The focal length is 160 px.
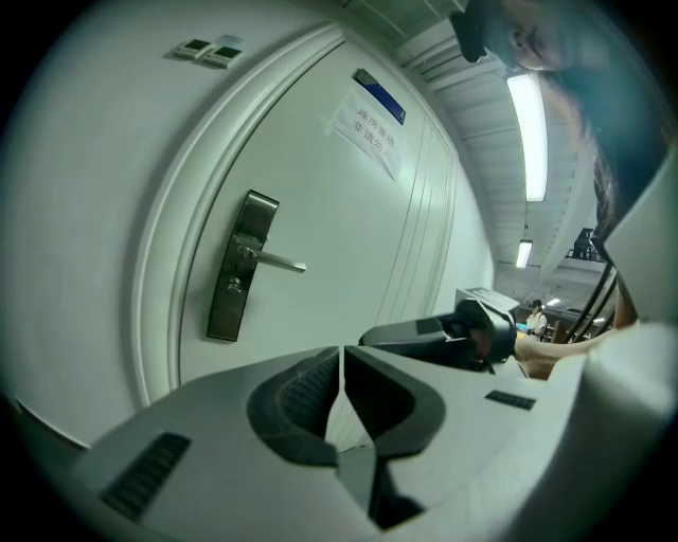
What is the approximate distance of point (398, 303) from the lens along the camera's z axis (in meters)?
0.614

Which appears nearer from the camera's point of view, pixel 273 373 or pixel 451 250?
pixel 273 373

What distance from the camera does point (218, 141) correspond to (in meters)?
0.218

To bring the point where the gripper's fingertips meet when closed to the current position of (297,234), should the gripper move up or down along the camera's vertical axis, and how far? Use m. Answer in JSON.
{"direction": "up", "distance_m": 0.136}

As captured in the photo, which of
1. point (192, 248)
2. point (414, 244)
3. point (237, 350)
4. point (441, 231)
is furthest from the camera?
point (441, 231)

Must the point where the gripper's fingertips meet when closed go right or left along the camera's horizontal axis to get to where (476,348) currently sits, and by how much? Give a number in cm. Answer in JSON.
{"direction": "right", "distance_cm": 11.9}

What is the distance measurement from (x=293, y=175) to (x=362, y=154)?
239 mm

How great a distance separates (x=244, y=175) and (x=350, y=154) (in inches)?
11.50

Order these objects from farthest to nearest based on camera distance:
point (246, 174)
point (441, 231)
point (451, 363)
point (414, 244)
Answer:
point (441, 231) → point (414, 244) → point (246, 174) → point (451, 363)

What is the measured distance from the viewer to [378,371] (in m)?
0.071

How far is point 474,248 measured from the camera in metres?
1.171

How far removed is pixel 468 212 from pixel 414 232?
87.6 centimetres

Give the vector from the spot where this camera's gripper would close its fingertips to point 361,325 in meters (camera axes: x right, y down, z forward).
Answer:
(0.065, 0.132, 0.405)

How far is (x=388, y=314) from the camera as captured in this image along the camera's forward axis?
58.5 centimetres

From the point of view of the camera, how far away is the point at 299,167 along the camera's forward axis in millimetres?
330

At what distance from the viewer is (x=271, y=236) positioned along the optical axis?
1.061 ft

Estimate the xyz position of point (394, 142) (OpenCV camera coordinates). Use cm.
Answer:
(20.4, -48.1, 48.7)

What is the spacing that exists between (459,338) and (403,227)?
510 mm

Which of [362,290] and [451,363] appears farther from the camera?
[362,290]

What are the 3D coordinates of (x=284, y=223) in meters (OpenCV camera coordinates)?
(-0.123, -0.103, 0.334)

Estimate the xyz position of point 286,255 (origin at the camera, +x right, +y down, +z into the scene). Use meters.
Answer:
(-0.120, -0.033, 0.348)

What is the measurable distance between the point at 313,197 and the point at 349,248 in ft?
0.543

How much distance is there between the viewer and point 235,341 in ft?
0.992

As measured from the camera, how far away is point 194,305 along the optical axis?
0.251 m

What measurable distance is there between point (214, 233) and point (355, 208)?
351 millimetres

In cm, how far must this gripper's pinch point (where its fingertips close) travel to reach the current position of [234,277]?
28.0

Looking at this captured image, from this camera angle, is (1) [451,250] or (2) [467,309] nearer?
(2) [467,309]
